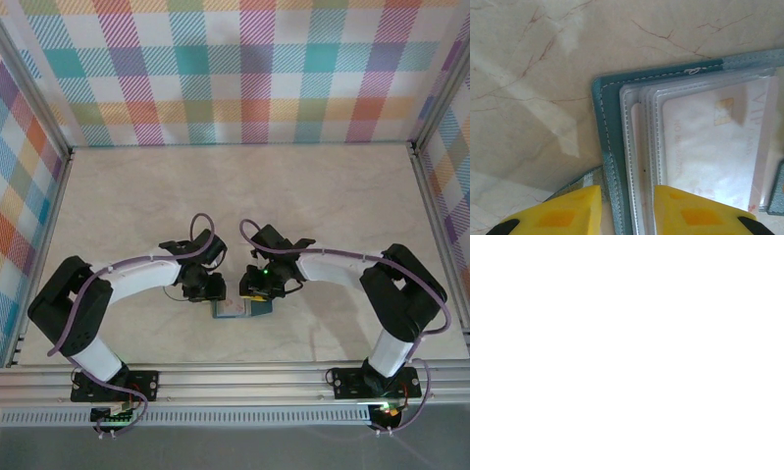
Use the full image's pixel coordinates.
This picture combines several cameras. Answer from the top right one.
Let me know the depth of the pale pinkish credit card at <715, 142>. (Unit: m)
0.095
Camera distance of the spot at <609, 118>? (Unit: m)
0.087
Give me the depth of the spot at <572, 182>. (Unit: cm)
9.7
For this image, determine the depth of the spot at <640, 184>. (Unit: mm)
99
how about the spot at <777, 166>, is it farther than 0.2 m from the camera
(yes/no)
No
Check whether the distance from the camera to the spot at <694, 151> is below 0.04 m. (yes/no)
No
